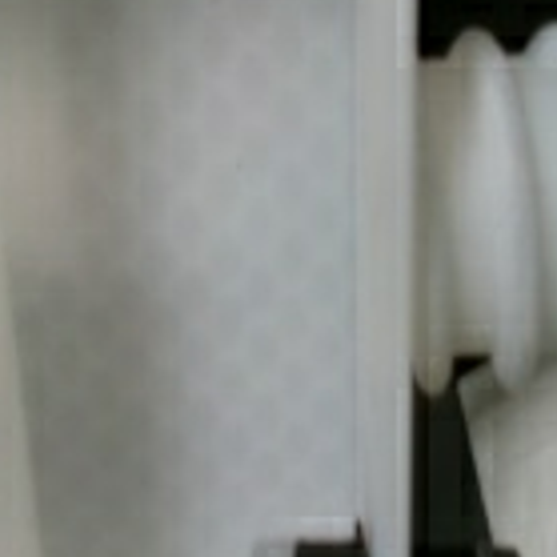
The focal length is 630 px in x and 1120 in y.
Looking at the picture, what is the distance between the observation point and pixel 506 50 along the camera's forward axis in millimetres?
100

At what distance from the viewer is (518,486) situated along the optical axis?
0.104 metres

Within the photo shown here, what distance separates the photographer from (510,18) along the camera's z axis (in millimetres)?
99

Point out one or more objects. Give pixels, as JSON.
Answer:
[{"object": "thin white wall", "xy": [382, 174]}, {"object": "rounded knob", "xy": [546, 182]}]

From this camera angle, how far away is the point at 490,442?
10.3 centimetres

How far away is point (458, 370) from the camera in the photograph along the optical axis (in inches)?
4.35

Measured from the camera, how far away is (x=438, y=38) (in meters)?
0.100
